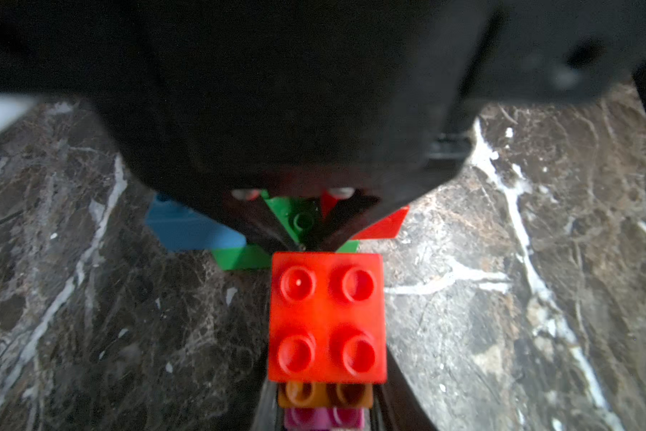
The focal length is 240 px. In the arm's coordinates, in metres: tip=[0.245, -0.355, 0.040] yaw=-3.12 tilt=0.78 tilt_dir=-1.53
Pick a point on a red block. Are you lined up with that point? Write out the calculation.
Red block: at (326, 317)
Going straight down, the gripper lands at: (320, 345)
Error right in the picture ≈ 0.003 m
Error up in the picture ≈ 0.013 m
Picture right, in the arm's axes = (cos(yaw), sin(yaw)) = (cos(-3.12), sin(-3.12)) = (-1.000, -0.022)
Picture up, in the arm's axes = (-sin(yaw), cos(yaw)) = (0.022, -1.000)
Move = error right × picture right + error up × picture up = 0.003 × (-1.000, -0.022) + 0.013 × (0.022, -1.000) = (-0.003, -0.013) m
New position = tip + move = (0.245, -0.355) + (-0.003, -0.013) = (0.242, -0.368) m
Distance to move = √((-0.003)² + (-0.013)²) = 0.013 m
Lined up (within 0.02 m)? 0.013 < 0.02, so yes
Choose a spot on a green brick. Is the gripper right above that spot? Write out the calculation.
Green brick: at (242, 257)
Going straight down, the gripper lands at: (320, 345)
Error right in the picture ≈ -0.034 m
Error up in the picture ≈ 0.033 m
Picture right, in the arm's axes = (cos(yaw), sin(yaw)) = (cos(-3.12), sin(-3.12)) = (-1.000, -0.022)
Picture up, in the arm's axes = (-sin(yaw), cos(yaw)) = (0.022, -1.000)
Move = error right × picture right + error up × picture up = -0.034 × (-1.000, -0.022) + 0.033 × (0.022, -1.000) = (0.035, -0.032) m
New position = tip + move = (0.245, -0.355) + (0.035, -0.032) = (0.280, -0.387) m
Distance to move = √(0.035² + (-0.032)²) = 0.047 m
Lined up (within 0.02 m)? 0.047 ≥ 0.02, so no
